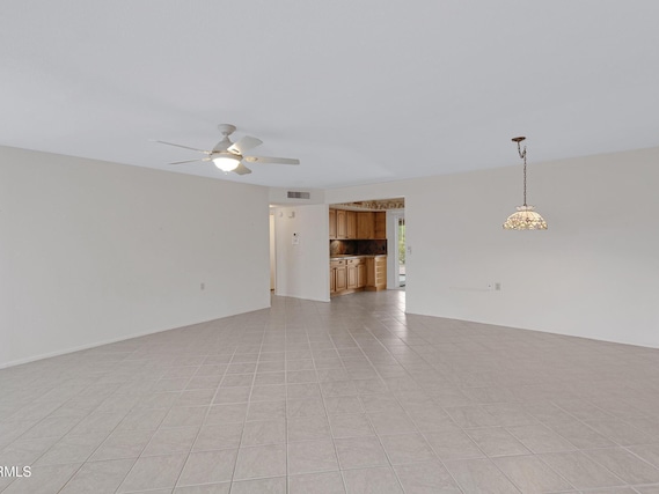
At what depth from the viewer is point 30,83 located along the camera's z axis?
2.19 metres

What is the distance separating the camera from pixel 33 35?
5.48ft

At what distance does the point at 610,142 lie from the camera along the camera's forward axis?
3887 millimetres

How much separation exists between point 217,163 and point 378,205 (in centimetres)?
588

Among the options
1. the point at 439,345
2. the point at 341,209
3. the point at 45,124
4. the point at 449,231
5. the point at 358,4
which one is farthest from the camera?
the point at 341,209

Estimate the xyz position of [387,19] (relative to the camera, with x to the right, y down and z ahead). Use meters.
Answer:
(0.28, -1.10, 1.61)

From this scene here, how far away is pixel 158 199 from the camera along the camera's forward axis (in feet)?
16.0

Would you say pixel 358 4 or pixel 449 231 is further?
pixel 449 231

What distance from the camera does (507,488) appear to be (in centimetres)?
182

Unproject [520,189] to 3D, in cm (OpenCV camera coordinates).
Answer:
(279, -85, 496)

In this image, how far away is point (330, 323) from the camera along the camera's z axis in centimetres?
541

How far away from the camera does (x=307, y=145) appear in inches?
145

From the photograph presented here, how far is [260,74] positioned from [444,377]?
3.07 metres

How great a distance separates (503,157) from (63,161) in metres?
5.59

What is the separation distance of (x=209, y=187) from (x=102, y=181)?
1.59 metres

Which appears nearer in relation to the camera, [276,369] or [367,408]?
[367,408]

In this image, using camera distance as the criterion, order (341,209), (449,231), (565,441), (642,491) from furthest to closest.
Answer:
(341,209), (449,231), (565,441), (642,491)

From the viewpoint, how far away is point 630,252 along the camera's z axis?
424 cm

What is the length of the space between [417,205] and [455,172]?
83 cm

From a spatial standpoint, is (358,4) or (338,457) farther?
(338,457)

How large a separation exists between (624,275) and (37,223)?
714 centimetres

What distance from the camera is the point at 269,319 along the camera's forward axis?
5626mm

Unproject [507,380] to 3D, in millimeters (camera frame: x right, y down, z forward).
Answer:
(1695, 1271, 3224)
